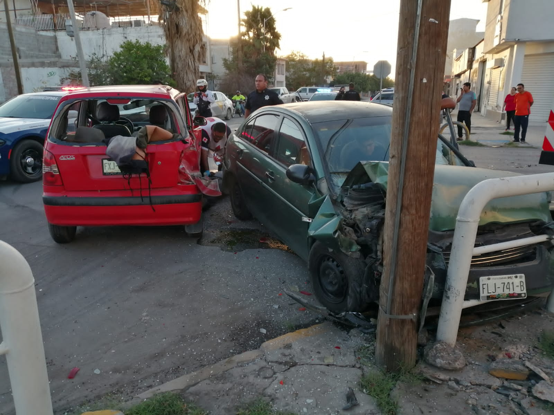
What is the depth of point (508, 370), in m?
2.652
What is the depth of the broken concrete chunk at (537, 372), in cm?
259.4
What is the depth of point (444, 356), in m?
2.719
